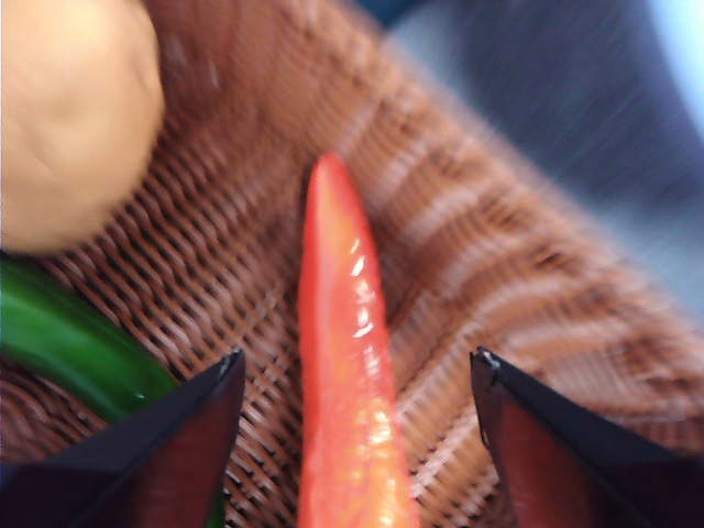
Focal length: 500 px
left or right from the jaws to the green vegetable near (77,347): Left.
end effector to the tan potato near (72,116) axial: 35mm.
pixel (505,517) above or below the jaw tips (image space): Below.
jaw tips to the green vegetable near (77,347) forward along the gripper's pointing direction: 26mm.
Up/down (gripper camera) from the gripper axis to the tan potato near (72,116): Up.
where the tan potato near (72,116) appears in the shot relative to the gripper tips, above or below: Above.
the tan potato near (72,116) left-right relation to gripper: Left.
